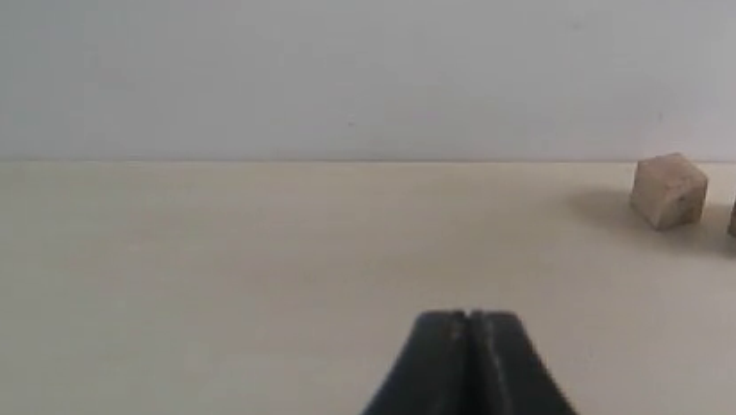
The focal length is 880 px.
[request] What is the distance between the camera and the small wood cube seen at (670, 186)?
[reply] 65 centimeters.
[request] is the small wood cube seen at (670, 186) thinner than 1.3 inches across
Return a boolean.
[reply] False
